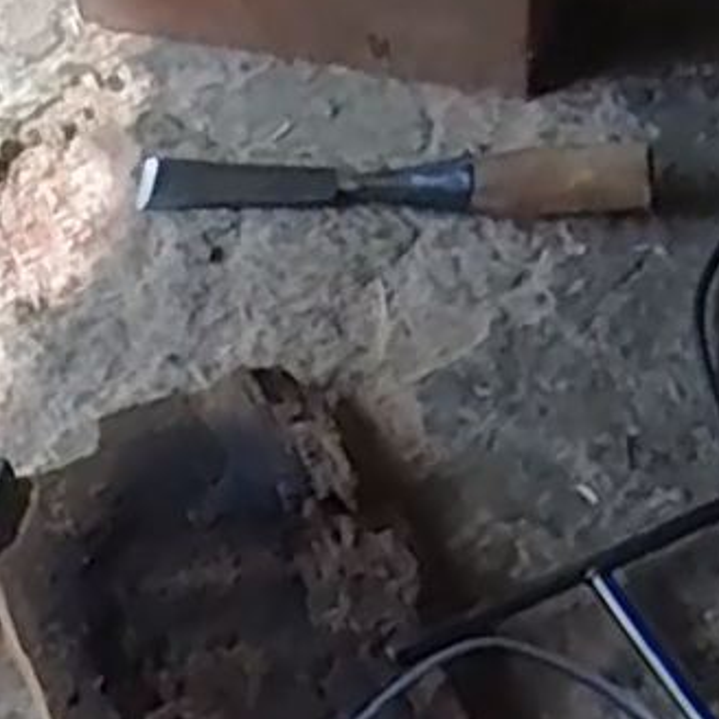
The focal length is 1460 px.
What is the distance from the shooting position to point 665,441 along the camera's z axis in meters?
0.710

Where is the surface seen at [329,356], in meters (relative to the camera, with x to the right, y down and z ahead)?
(-0.015, -0.002, 0.757)

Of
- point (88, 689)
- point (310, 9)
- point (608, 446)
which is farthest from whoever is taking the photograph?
point (310, 9)

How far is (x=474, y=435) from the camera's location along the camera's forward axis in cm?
72.0

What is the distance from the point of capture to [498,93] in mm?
868

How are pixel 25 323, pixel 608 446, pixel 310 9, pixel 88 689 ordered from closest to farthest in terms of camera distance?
pixel 88 689 → pixel 608 446 → pixel 25 323 → pixel 310 9

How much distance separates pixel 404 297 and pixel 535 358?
8.0 centimetres

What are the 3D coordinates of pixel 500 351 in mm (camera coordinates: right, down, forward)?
(72, -4, 751)

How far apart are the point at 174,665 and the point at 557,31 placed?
1.461 ft

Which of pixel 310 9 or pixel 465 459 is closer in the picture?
pixel 465 459

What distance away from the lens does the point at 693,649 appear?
642mm

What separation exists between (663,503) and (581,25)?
32.6cm

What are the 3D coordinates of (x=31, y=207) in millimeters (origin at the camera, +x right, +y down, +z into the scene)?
(-196, -91, 864)

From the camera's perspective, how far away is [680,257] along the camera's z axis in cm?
78.5

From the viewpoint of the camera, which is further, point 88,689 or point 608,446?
point 608,446

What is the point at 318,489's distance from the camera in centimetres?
67.1

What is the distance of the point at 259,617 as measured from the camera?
0.636 metres

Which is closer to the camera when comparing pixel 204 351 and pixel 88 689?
pixel 88 689

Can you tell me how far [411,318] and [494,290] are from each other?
0.155 feet

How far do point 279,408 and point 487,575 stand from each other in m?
0.125

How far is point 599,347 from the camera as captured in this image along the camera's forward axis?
0.749 metres

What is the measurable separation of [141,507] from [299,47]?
35.5 centimetres

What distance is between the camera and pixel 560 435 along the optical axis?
71.8cm
